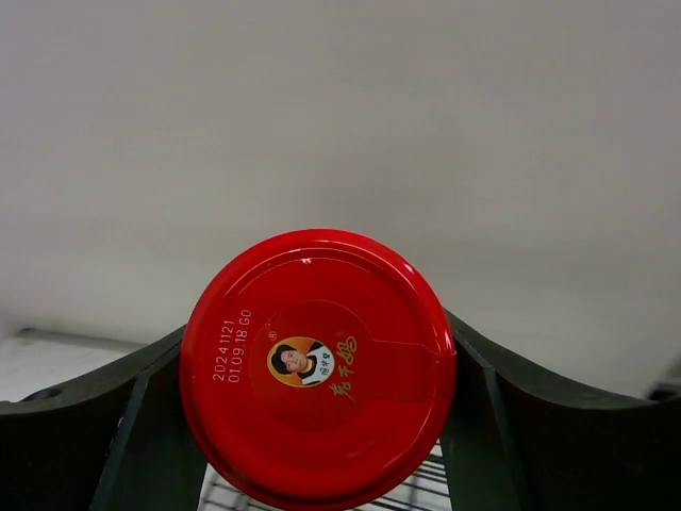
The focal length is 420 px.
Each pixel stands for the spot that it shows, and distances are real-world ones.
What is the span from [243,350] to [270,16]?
1.153 feet

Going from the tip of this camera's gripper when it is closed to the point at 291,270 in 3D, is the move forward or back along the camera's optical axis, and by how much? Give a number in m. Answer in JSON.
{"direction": "back", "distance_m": 0.046}

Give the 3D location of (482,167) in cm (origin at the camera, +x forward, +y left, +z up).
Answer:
(41.9, -14.0, 9.1)

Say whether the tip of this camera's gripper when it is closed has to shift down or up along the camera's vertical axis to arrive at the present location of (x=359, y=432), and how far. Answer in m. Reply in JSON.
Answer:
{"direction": "down", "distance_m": 0.021}

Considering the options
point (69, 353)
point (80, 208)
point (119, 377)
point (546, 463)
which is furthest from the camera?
point (69, 353)

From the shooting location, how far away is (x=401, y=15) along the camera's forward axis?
0.343 metres

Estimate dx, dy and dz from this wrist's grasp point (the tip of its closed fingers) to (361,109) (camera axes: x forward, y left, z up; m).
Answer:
(0.253, -0.023, 0.162)

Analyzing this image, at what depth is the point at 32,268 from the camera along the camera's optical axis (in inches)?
26.68

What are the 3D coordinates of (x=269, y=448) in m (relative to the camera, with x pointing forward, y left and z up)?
(0.094, 0.016, -0.043)

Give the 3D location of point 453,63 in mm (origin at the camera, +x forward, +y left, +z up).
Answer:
(362, -96, 169)

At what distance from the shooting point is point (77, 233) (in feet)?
1.956

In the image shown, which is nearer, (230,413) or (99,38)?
(230,413)

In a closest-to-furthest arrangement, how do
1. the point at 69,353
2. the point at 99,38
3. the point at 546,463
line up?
the point at 546,463
the point at 99,38
the point at 69,353

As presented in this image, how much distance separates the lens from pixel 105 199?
0.540 metres

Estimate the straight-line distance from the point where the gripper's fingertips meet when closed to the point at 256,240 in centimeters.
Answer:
41.1

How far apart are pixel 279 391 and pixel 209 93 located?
397 millimetres

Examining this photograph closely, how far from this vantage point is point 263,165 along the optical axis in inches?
18.21

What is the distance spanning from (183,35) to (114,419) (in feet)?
1.326

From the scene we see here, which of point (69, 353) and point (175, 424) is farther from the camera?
point (69, 353)

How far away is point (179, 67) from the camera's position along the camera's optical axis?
0.408 m

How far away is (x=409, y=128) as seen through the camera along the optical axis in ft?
1.332

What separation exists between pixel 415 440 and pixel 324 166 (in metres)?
0.384

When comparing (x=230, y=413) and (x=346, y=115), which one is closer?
(x=230, y=413)

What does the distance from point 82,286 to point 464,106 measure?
64.7 centimetres

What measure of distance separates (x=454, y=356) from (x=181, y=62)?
1.354 feet

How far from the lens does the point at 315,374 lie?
3.92 inches

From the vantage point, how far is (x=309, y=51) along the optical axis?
0.377 meters
